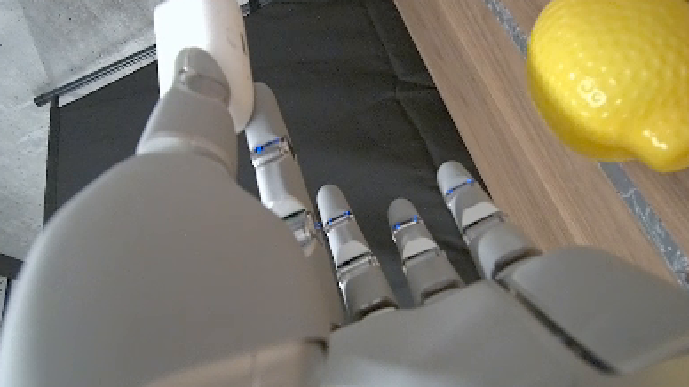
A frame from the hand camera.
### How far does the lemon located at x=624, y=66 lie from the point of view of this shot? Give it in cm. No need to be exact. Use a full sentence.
From the viewpoint of this photo, the lemon located at x=624, y=66 is 14 centimetres away.

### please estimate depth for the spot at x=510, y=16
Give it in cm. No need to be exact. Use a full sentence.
The estimated depth of the spot at x=510, y=16 from the camera is 31 centimetres.

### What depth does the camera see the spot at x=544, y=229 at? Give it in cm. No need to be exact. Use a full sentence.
Relative to the camera, the spot at x=544, y=229 sits at a depth of 38 centimetres.

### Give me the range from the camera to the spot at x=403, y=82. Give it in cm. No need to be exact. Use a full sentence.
The spot at x=403, y=82 appears at a camera distance of 67 centimetres.

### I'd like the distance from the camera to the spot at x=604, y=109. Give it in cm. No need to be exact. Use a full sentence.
The spot at x=604, y=109 appears at a camera distance of 15 centimetres.

